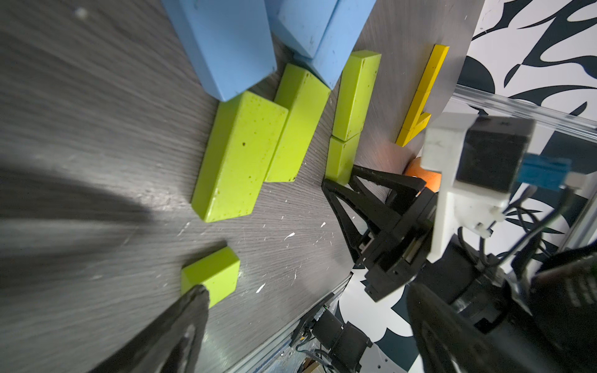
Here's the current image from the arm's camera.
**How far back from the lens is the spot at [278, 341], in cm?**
~37.4 centimeters

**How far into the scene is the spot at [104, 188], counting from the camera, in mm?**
~74 millimeters

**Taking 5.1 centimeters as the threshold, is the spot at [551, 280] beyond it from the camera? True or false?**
true

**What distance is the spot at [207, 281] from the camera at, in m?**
~0.118 meters

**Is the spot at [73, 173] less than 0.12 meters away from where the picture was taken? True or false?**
true

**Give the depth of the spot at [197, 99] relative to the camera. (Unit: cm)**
~8.5 centimeters

